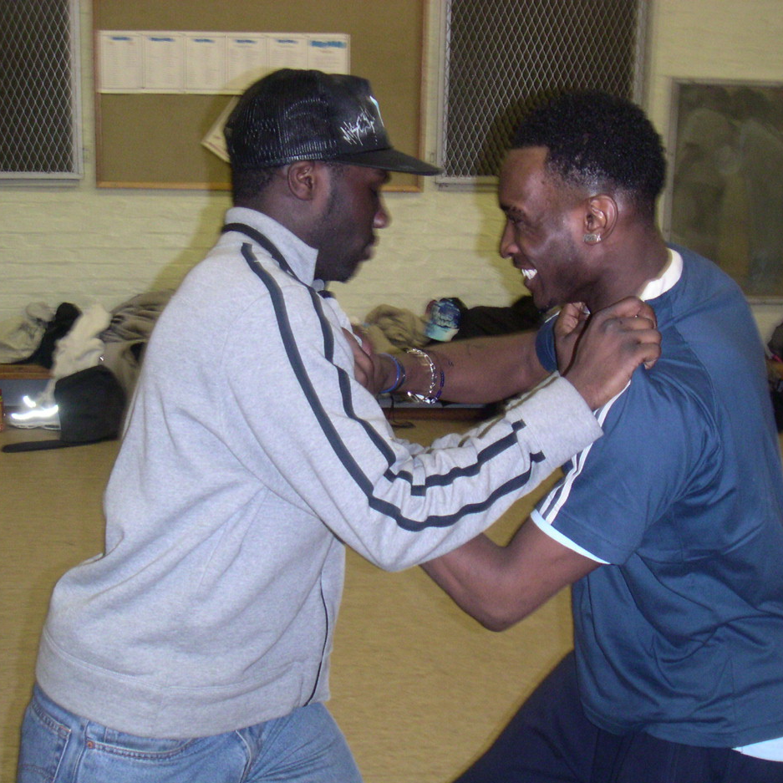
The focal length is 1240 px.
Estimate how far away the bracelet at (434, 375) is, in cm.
158.0
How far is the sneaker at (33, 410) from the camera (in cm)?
584.5
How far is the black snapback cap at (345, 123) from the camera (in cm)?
153.0
